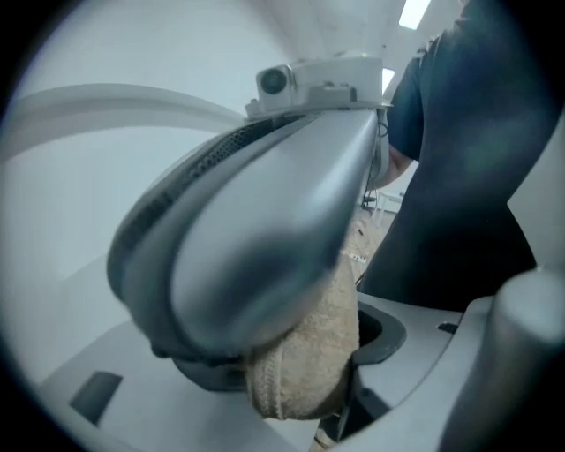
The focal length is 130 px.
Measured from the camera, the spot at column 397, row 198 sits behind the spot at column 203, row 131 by 1.77 meters.
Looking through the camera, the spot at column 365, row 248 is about 2.08 meters away.
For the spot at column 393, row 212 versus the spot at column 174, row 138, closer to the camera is the spot at column 174, row 138.
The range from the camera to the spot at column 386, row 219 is 2.94 meters.
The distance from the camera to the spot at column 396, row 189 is 2.80 meters.
